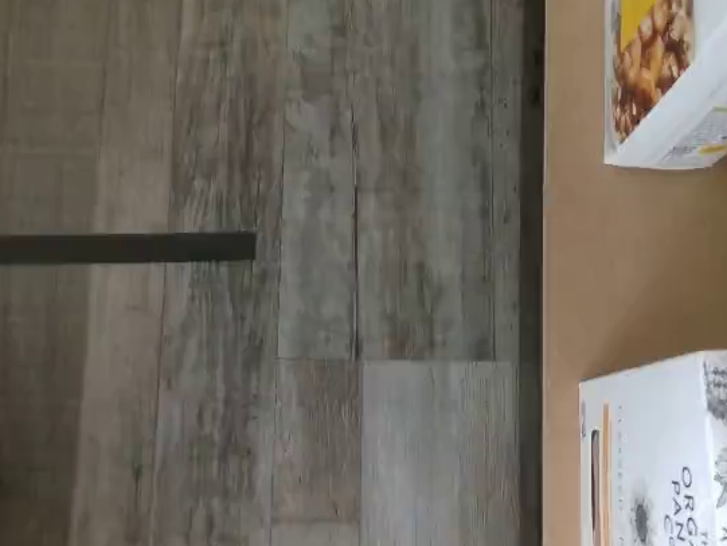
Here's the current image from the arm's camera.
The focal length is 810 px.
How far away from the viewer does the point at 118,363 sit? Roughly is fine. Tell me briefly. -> Its depth is about 507 mm.
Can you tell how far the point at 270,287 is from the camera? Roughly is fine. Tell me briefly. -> Its depth is about 512 mm.
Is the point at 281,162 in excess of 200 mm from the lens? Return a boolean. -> true
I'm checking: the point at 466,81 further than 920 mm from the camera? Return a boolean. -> false
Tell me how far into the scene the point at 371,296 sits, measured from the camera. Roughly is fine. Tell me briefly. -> Depth: 510 mm.
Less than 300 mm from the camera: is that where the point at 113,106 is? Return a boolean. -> false
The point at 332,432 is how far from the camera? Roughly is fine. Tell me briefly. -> 494 mm or so.
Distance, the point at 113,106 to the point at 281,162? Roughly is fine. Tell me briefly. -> approx 115 mm
